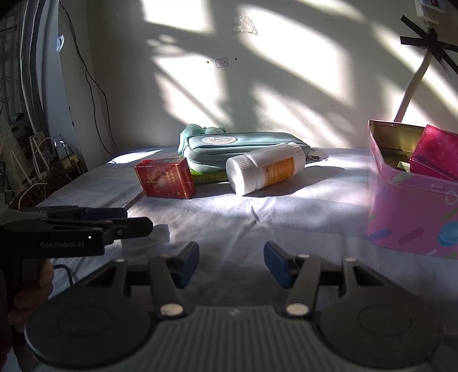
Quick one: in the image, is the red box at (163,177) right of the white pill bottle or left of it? left
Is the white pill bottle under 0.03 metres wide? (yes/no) no
